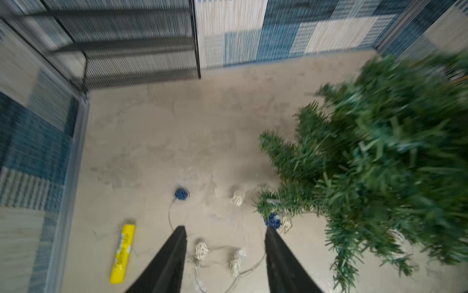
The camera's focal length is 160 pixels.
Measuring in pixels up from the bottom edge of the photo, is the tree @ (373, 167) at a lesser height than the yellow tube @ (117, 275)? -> no
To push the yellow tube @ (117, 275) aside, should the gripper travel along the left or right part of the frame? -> left
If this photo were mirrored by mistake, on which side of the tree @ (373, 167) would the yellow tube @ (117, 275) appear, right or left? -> right
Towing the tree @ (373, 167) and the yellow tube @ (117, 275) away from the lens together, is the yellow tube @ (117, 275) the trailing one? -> no
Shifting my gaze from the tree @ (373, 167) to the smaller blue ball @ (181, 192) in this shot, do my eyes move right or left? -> left
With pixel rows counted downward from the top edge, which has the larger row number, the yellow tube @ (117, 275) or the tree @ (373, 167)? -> the yellow tube
